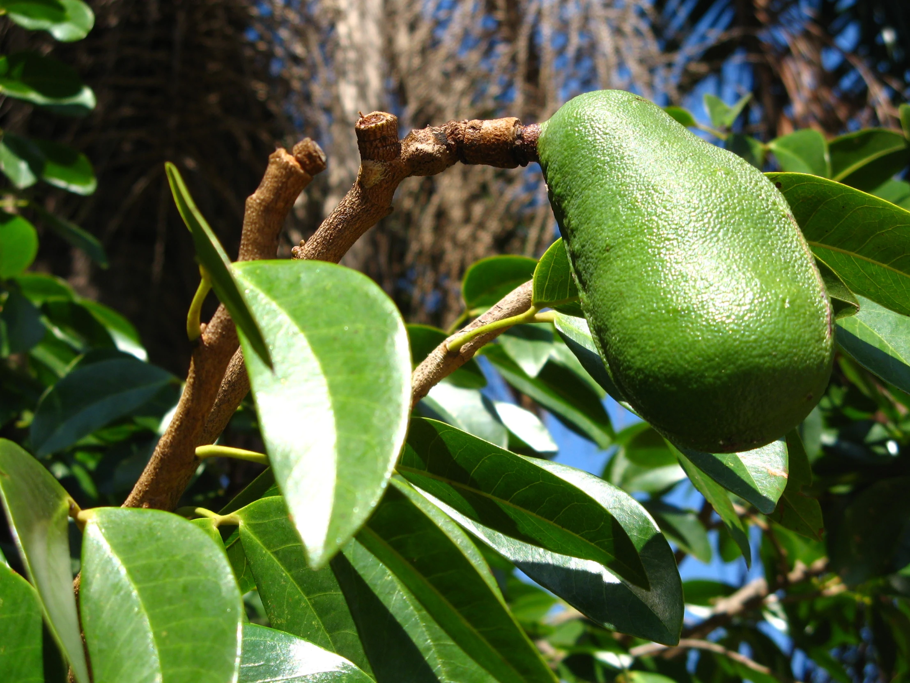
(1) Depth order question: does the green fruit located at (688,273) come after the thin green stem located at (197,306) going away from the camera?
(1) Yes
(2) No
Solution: 2
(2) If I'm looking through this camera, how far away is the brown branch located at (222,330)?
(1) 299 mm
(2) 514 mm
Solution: 1
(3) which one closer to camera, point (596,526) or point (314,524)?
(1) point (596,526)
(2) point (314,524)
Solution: 2
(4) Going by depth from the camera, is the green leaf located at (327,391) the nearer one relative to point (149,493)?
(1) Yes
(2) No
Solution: 1
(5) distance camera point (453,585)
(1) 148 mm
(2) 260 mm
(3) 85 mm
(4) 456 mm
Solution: 2
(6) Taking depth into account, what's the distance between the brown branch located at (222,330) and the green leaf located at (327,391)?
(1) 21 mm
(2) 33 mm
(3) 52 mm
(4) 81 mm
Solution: 4
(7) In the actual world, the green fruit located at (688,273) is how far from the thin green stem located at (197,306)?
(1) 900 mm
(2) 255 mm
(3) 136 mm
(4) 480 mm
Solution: 3
